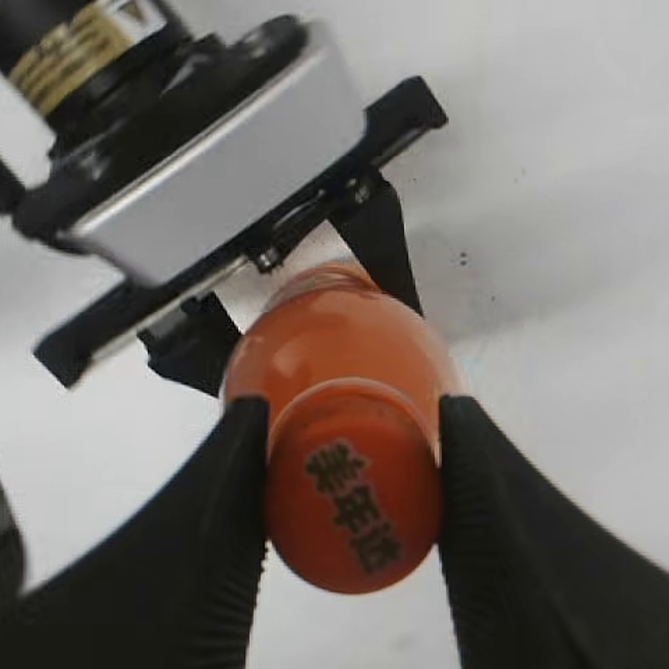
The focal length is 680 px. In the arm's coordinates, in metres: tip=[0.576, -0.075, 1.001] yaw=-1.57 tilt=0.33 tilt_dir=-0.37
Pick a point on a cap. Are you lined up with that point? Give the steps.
Cap: pixel (353, 509)
Going straight down, the gripper lands at: (356, 452)
Offset right in the image: about -0.002 m
Offset up in the image: about -0.004 m
Image right, in the arm's axes = (cos(yaw), sin(yaw)) = (cos(-1.57), sin(-1.57)) = (0.001, -1.000)
Image up, in the arm's axes = (-sin(yaw), cos(yaw)) = (1.000, 0.001)
Move = offset right * image right + offset up * image up = -0.002 * (0.001, -1.000) + (-0.004) * (1.000, 0.001) = (-0.004, 0.002) m
New position = tip + move = (0.576, -0.075) + (-0.004, 0.002) = (0.572, -0.073) m
Length of the move = sqrt((-0.004)^2 + 0.002^2) = 0.004 m
Lined up (within 0.02 m)? 0.004 < 0.02, so yes
